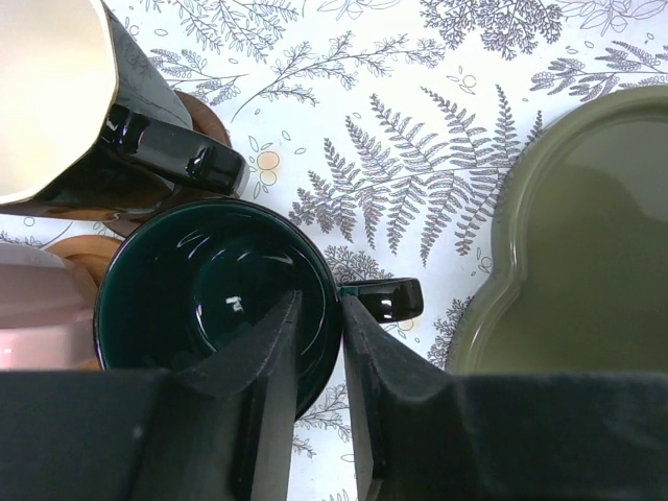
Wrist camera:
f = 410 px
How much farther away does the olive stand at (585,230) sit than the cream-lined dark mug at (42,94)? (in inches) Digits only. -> 3.6
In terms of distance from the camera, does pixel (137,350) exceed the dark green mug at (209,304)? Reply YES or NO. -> NO
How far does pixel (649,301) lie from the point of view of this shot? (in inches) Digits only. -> 8.8
